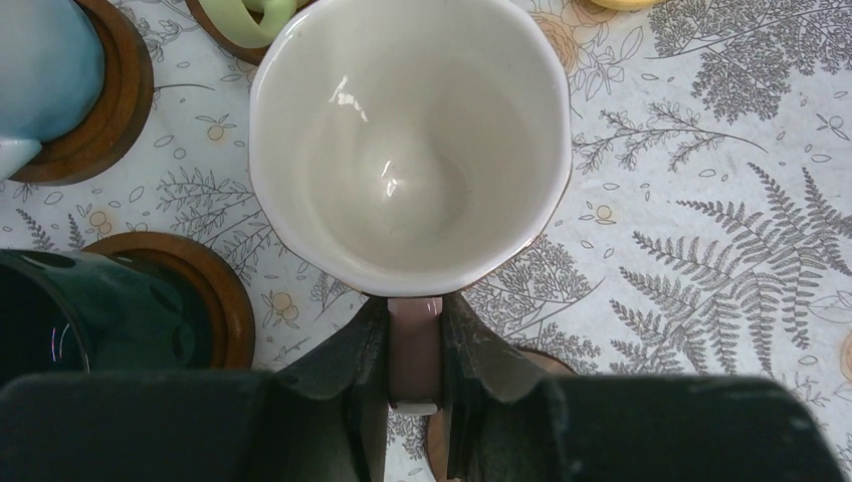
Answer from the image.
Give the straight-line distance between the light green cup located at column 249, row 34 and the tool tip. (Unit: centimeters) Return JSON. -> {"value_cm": 11.4}
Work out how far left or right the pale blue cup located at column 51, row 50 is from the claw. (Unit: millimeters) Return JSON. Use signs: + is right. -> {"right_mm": -163}
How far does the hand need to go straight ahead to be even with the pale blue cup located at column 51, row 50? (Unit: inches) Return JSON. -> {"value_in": 4.1}
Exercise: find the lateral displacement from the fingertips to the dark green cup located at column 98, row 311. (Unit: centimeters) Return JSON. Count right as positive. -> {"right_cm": -10.9}
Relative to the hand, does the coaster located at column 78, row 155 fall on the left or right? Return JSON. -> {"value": "left"}
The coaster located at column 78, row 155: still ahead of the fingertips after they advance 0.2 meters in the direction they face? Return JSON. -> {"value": false}
